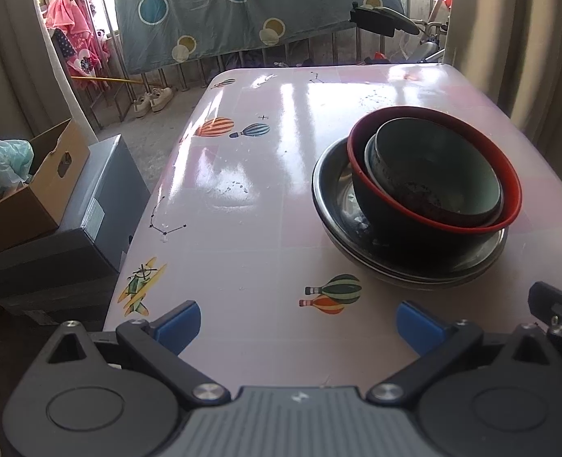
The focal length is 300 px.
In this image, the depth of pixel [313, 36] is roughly 61in.
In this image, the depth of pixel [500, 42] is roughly 21in.
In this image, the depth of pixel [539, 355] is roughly 2in.
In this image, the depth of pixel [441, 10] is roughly 48in.
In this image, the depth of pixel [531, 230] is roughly 11in.
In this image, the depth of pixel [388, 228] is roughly 9in.
